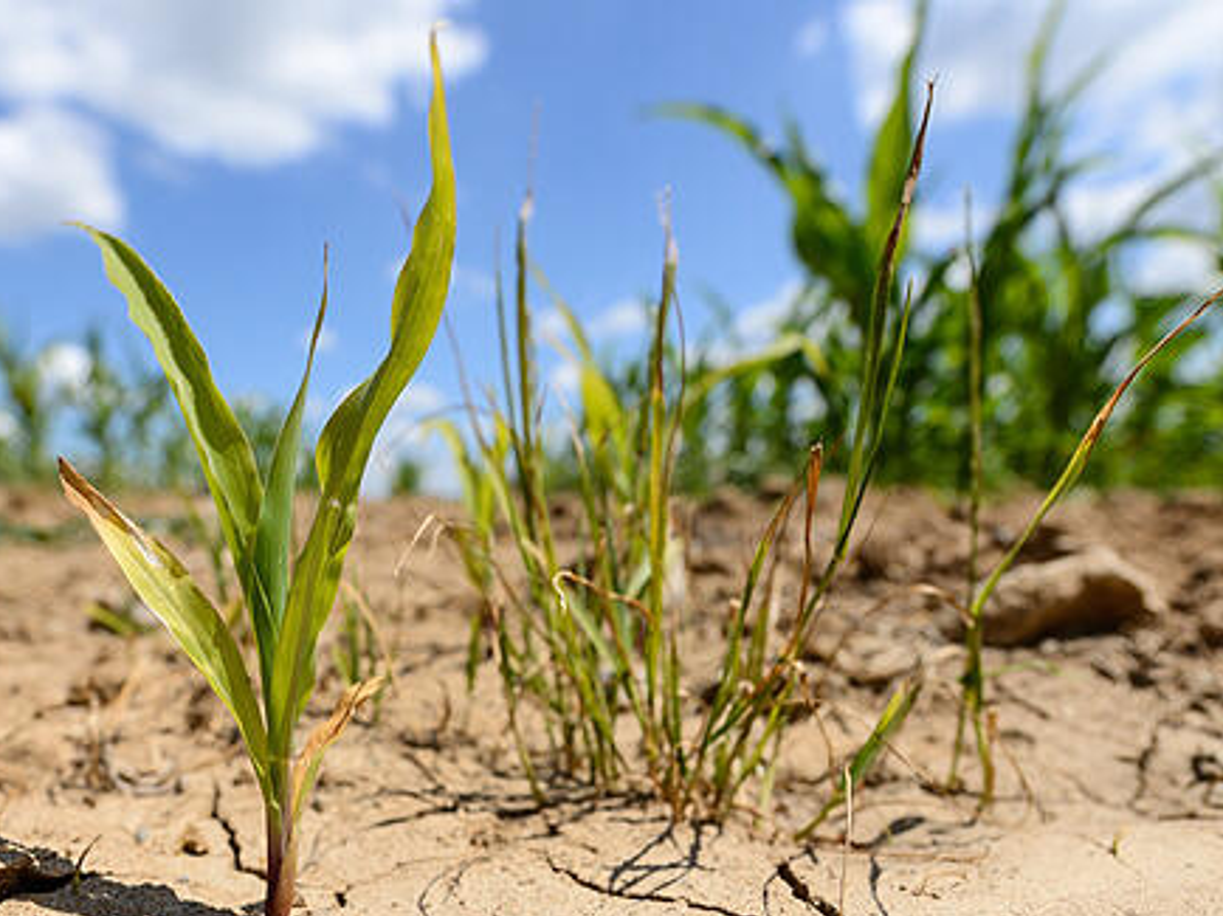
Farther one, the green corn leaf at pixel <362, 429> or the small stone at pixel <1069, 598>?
The small stone.
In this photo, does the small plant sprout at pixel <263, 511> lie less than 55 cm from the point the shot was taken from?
Yes.
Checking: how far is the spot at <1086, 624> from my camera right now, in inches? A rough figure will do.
About 22 in.
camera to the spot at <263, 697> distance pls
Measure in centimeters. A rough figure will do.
About 30 cm.
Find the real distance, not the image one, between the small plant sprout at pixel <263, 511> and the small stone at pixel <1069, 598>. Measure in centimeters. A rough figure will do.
About 41 cm.
